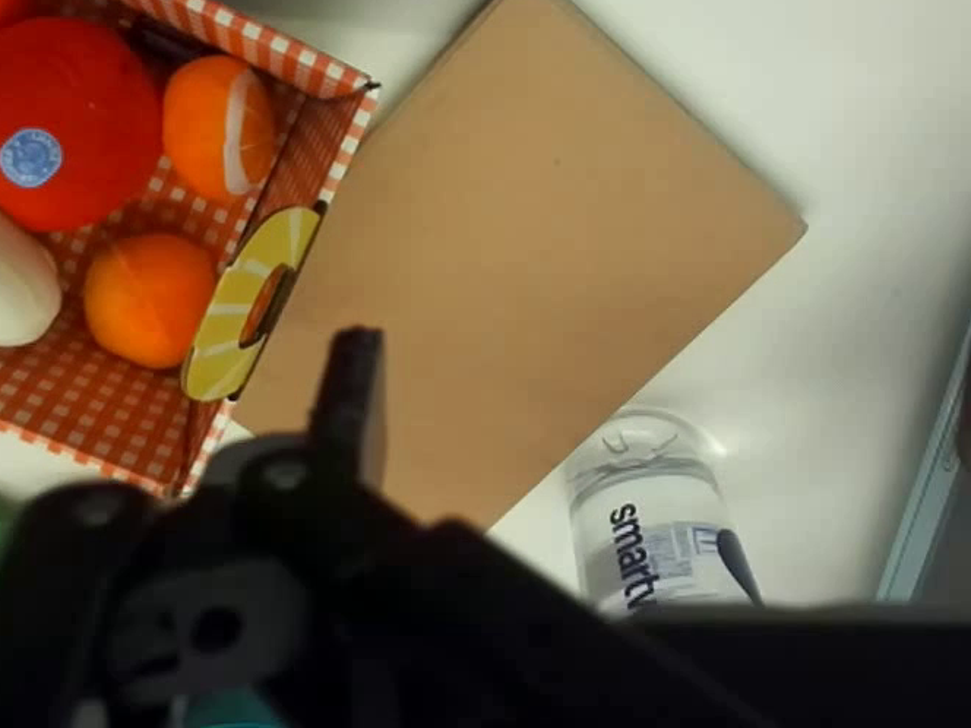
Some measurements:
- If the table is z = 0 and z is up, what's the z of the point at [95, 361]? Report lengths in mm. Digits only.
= 64
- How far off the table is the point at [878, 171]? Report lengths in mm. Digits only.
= 0
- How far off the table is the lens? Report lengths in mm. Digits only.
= 461
